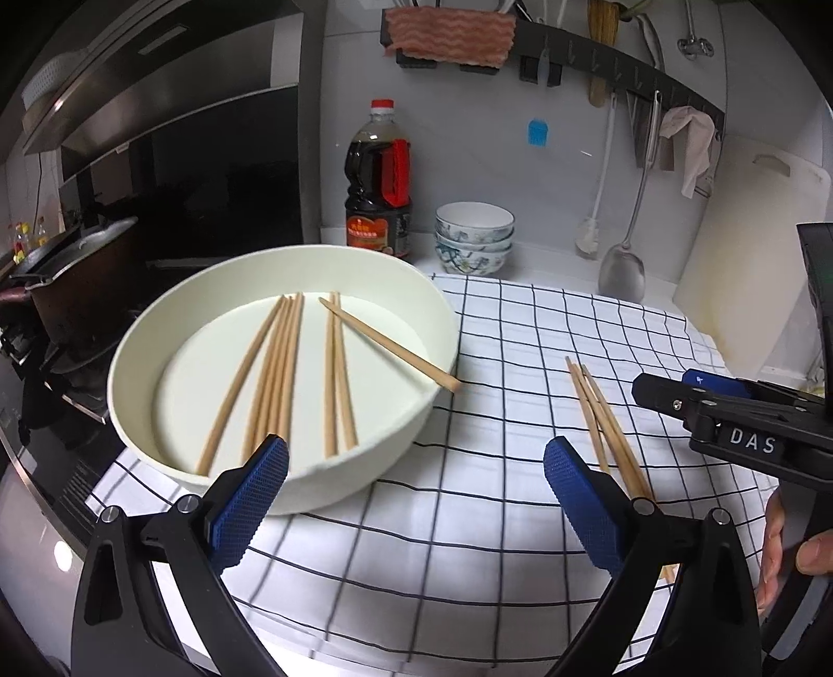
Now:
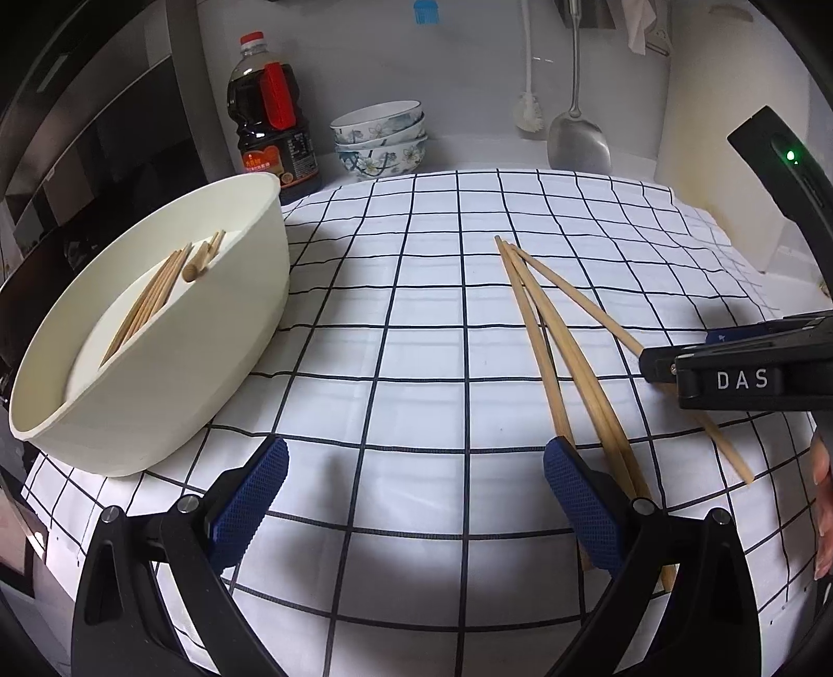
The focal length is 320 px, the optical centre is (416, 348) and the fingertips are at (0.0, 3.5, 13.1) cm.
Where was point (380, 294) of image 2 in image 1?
[491, 392]
